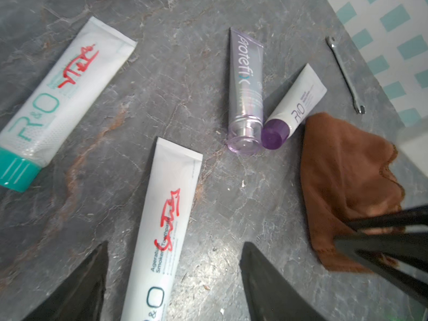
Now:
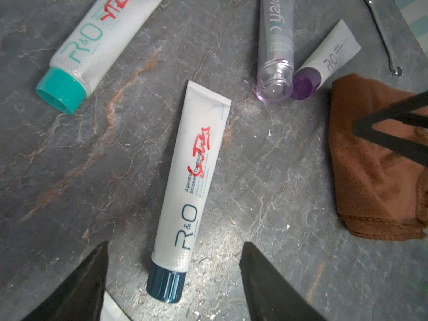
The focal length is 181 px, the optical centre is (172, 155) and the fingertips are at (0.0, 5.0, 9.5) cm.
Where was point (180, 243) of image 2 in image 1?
out of view
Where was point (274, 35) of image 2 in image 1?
[242, 89]
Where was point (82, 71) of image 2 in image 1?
[33, 149]
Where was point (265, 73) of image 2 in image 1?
[236, 127]
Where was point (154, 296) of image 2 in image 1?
out of view
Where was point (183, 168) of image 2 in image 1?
[149, 243]
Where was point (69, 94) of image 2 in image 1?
[17, 175]
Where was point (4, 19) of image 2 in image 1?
out of view
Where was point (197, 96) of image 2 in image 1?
[166, 155]
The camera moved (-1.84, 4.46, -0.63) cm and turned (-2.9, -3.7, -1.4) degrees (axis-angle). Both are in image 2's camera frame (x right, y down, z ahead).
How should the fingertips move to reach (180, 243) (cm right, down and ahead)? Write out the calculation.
In image 1: out of view, so can't triangulate
Depth by eye ≈ 12.9 cm
Right of the camera ≈ 0.6 cm
Down from the camera ≈ 5.9 cm
From the fingertips = (right, down, depth) - fingertips = (0.6, 5.9, 12.9) - (0.0, 5.0, 9.5) = (0.6, 0.9, 3.4) cm
If I closed now, would that point be between the fingertips? no
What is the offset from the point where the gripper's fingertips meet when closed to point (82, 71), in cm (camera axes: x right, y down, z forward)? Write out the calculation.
In image 1: (33, 149)
Lens distortion: small
Without the rotation = (33, 149) rotated by (2.9, 3.7, 1.4) degrees = (51, 137)
Shift in y = 137 - 71 = 66 px
Pixels from centre = 137 - 155 = -18 px
Depth = (focal length * move down - pixels from centre * move ahead) / shift = (181 * 4.46 - (-18) * (-0.63)) / 66 = (807.26 - 11.34) / 66 = 795.92 / 66 = 12.1 cm
Right of the camera ≈ -6.0 cm
Down from the camera ≈ -5.3 cm
From the fingertips = (right, down, depth) - fingertips = (-6.0, -5.3, 12.1) - (0.0, 5.0, 9.5) = (-6.0, -10.3, 2.6) cm
If I closed now, would that point be between the fingertips? no
